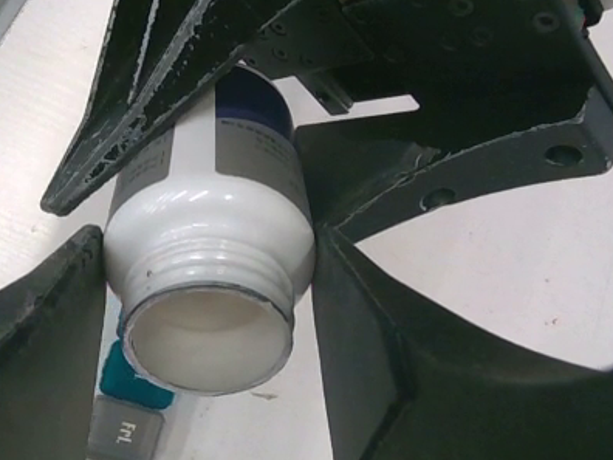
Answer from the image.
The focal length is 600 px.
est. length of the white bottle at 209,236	64 millimetres
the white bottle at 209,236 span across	45 millimetres
